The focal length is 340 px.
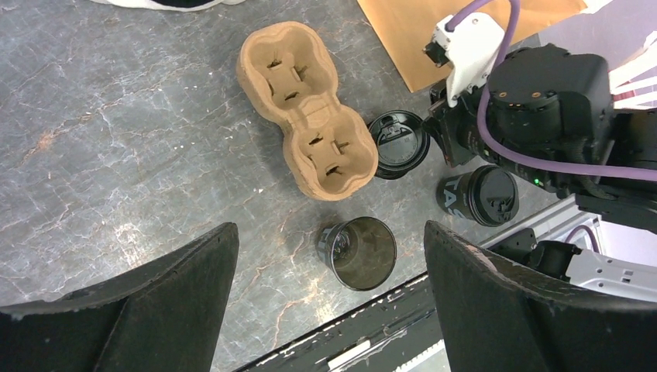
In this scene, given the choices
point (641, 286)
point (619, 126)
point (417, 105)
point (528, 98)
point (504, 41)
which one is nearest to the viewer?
point (528, 98)

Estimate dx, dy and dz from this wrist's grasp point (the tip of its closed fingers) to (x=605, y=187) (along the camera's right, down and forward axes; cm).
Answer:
(20.1, -1.8, 9.4)

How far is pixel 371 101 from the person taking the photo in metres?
0.516

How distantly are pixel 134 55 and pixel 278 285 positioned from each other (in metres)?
0.337

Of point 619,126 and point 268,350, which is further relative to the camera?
point 268,350

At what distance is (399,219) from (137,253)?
36.3 centimetres

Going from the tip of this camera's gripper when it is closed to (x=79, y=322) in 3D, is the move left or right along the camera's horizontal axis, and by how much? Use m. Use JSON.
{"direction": "left", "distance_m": 0.041}

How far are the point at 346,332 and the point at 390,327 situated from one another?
7.6cm

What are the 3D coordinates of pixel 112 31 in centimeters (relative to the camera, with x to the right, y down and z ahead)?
(-25.7, -18.1, 38.6)

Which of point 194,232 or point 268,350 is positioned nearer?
point 194,232

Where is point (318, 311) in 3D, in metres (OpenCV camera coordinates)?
(-0.022, 0.176, 0.474)

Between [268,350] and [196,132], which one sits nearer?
[196,132]

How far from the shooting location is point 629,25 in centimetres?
58.1

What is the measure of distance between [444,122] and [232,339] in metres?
0.366

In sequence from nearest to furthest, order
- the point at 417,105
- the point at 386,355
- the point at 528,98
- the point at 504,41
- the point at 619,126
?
the point at 528,98 → the point at 619,126 → the point at 504,41 → the point at 386,355 → the point at 417,105

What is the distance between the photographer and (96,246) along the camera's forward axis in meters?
0.374

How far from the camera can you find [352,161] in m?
0.450

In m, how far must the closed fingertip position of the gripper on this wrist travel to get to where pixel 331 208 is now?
0.337

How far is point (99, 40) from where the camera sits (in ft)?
1.247

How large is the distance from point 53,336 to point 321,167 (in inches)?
15.59

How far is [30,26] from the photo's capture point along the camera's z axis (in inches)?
14.05

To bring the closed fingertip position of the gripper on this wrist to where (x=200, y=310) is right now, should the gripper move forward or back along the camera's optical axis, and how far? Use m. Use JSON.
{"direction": "back", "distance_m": 0.043}

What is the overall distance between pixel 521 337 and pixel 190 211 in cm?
40.5

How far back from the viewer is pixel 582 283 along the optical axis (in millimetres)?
442

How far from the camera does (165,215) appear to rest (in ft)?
1.320

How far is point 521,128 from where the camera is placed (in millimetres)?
249

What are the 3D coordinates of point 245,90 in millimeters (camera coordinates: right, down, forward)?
(-103, -114, 393)
